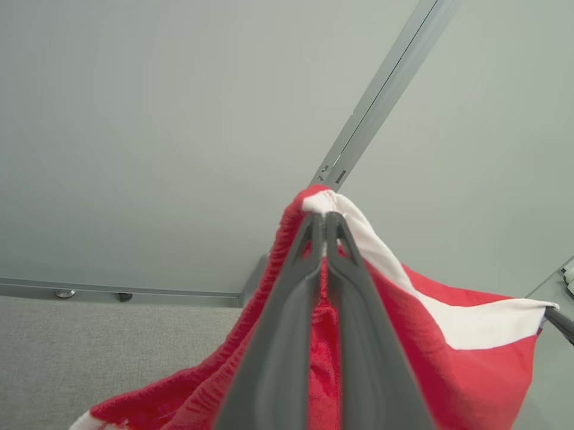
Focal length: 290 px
What's the camera's distance to the surface at 97,49? Answer in a sentence.
The depth of the surface at 97,49 is 16.0 inches.
What's the camera's distance to the surface at 529,249? Answer in a sentence.
The depth of the surface at 529,249 is 41.2 inches.
What's the camera's distance to the surface at 65,413? Answer in a sentence.
The depth of the surface at 65,413 is 9.2 inches.
